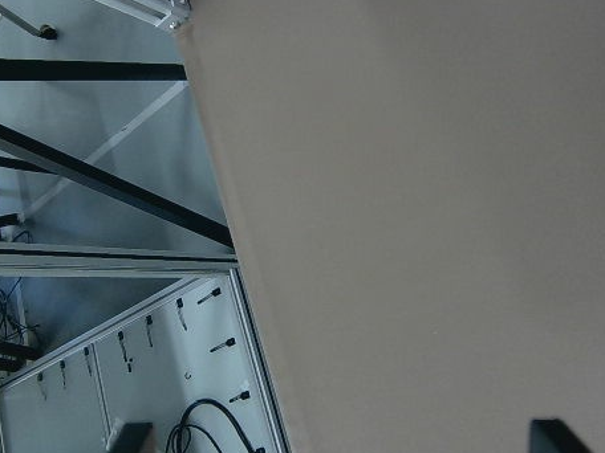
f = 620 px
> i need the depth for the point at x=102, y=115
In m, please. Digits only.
2.197
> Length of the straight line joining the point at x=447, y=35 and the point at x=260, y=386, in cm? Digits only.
119.4
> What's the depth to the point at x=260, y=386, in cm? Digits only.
153.5
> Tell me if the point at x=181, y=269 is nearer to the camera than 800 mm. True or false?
false
